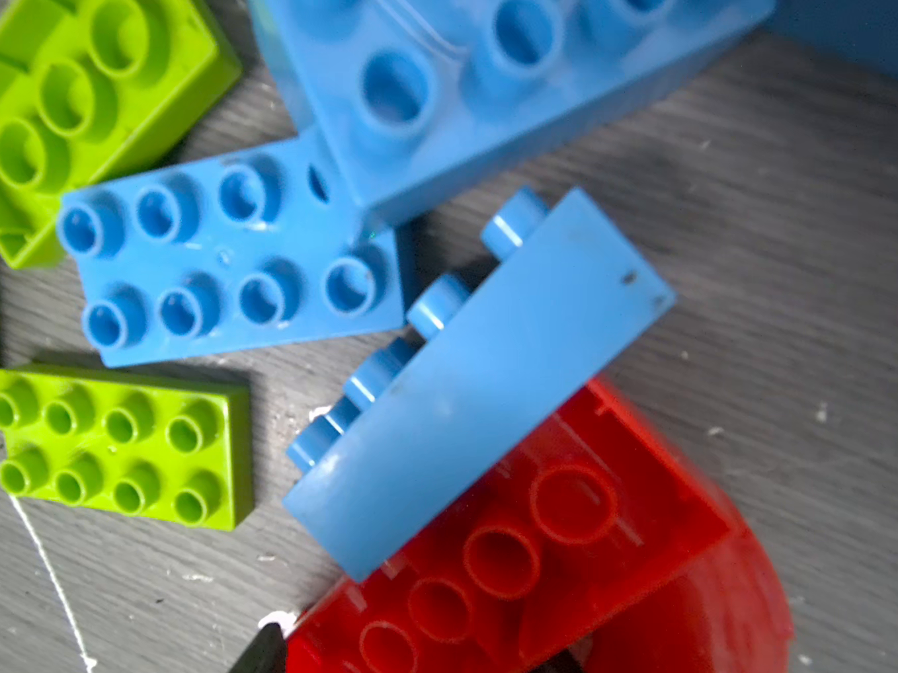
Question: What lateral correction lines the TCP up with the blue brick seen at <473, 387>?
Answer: 10 millimeters right.

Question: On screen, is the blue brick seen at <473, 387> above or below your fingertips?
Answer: Above.

